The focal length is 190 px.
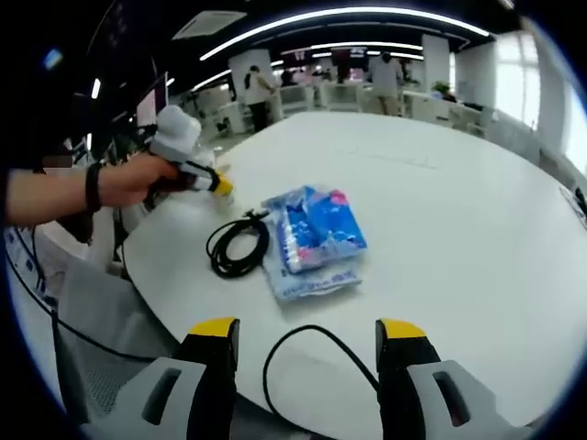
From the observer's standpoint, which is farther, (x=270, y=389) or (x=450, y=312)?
(x=450, y=312)

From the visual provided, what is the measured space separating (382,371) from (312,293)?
0.147m

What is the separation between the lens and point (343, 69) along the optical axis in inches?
87.51

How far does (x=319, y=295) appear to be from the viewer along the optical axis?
0.229m

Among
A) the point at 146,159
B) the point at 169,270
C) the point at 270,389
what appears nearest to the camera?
the point at 270,389

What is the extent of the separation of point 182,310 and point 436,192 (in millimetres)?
520

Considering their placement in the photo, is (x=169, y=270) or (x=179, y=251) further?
(x=179, y=251)

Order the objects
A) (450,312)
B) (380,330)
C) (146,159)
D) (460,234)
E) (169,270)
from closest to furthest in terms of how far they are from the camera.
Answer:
1. (380,330)
2. (450,312)
3. (146,159)
4. (460,234)
5. (169,270)

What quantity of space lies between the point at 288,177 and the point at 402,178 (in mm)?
268

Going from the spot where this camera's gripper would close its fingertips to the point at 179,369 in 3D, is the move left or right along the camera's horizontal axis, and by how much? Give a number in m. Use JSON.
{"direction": "left", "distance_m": 0.059}

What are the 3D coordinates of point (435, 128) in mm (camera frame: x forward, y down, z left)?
(680, -484, -644)

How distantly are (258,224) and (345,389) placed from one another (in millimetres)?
266

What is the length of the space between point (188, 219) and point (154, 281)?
0.172 metres

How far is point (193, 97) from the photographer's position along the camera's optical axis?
3334mm

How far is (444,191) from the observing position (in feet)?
1.108

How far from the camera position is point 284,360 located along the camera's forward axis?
175 mm

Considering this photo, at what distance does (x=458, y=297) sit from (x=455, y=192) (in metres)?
0.265

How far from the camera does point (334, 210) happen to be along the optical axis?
0.294m

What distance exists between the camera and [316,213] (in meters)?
0.288

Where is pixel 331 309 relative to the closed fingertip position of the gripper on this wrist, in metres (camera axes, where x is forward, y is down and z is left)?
(0.086, 0.041, -0.024)

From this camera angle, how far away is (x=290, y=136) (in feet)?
2.332

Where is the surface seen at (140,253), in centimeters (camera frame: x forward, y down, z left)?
(33.9, 5.9, 38.4)

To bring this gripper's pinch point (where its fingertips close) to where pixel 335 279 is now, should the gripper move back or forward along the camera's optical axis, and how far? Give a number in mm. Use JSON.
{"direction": "forward", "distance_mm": 97}

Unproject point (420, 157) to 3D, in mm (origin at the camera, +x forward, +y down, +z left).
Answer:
(460, -208, -345)

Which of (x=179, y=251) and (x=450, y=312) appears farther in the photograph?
(x=179, y=251)

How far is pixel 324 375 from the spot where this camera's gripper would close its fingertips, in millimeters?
102

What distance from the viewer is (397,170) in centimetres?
41.4
